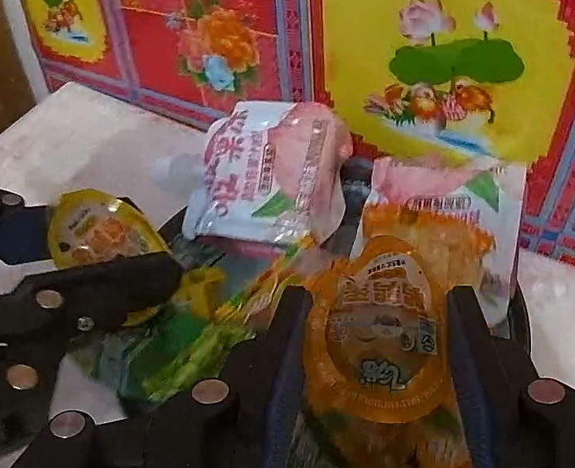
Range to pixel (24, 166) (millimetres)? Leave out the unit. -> 302
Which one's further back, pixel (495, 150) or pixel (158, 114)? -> pixel (158, 114)
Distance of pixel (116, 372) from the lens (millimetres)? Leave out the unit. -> 159
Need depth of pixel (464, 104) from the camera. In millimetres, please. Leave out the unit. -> 196
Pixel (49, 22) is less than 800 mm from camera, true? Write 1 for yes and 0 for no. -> 1
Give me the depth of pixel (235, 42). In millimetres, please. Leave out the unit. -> 245
